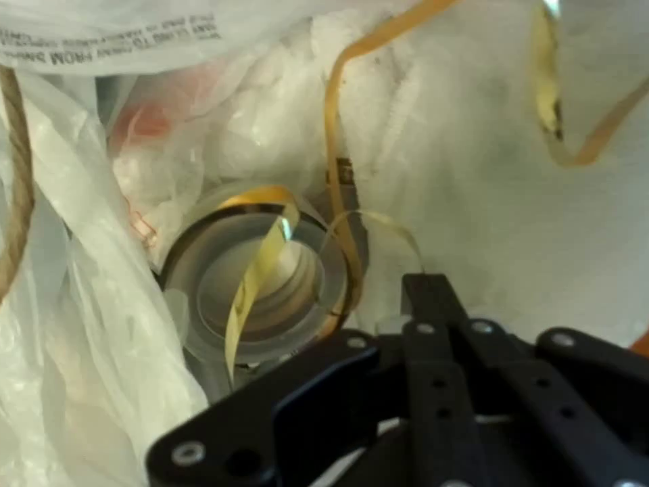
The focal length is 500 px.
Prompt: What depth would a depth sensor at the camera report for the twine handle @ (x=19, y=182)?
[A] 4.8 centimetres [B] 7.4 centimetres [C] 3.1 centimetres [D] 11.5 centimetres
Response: [D] 11.5 centimetres

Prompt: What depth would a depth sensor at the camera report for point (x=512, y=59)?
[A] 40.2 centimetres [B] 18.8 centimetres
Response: [B] 18.8 centimetres

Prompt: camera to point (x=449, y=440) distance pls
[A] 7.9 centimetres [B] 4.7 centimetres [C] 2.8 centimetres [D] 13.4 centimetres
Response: [A] 7.9 centimetres

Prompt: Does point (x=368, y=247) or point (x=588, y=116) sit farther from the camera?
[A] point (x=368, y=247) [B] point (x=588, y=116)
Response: [A] point (x=368, y=247)

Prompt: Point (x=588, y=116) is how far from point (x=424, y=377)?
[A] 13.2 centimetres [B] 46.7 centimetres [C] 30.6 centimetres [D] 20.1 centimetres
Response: [A] 13.2 centimetres

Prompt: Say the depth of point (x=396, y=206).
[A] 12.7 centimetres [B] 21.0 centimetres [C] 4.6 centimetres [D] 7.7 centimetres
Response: [B] 21.0 centimetres

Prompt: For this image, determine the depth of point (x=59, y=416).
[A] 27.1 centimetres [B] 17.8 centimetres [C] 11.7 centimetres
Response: [B] 17.8 centimetres

